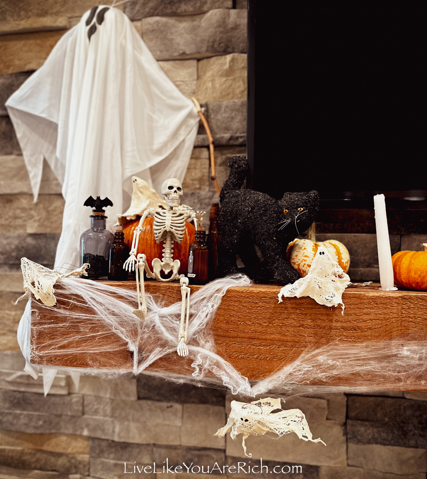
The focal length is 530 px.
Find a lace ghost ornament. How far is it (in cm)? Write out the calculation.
Location: (265, 420)
Edge pixels: (228, 419), (320, 438)
Size in pixels = sqrt((320 - 228)^2 + (438 - 419)^2) = 94 px
Real size ≈ 16.1 cm
Depth = focal length * real size / size in pixels = 530 * 16.1 / 94 = 90.8 cm
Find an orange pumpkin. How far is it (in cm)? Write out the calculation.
Location: (157, 248)
Edge pixels: (123, 230), (187, 251)
Size in pixels = sqrt((187 - 123)^2 + (251 - 230)^2) = 67 px
Real size ≈ 13.4 cm
Depth = focal length * real size / size in pixels = 530 * 13.4 / 67 = 106.0 cm
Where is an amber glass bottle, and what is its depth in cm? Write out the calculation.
Location: (214, 242)
Edge pixels: (211, 281), (214, 203)
Size in pixels = sqrt((214 - 211)^2 + (281 - 203)^2) = 78 px
Real size ≈ 16.1 cm
Depth = focal length * real size / size in pixels = 530 * 16.1 / 78 = 109.4 cm
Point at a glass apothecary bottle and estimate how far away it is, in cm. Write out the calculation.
Location: (96, 240)
Edge pixels: (94, 278), (98, 196)
Size in pixels = sqrt((98 - 94)^2 + (278 - 196)^2) = 82 px
Real size ≈ 16.7 cm
Depth = focal length * real size / size in pixels = 530 * 16.7 / 82 = 107.9 cm
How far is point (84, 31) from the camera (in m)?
1.252
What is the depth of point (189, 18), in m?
1.325
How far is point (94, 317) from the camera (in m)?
1.013
